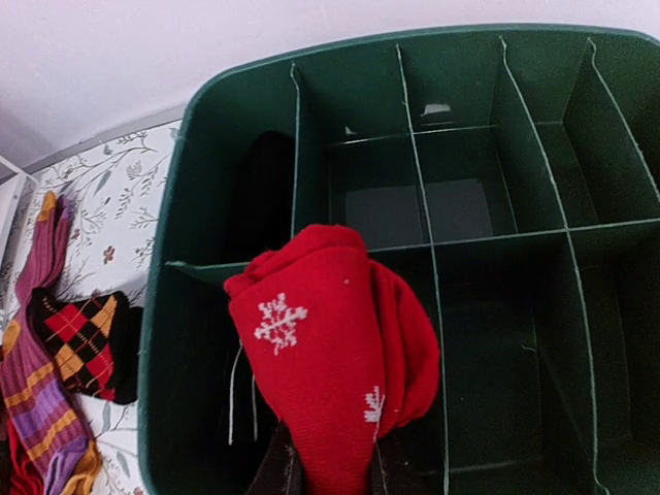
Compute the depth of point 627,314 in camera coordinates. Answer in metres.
Looks like 0.15 m.
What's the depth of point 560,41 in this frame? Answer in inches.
About 6 in from the camera.
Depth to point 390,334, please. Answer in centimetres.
The camera is 8 cm from point 390,334.
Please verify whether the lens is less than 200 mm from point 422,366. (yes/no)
Yes
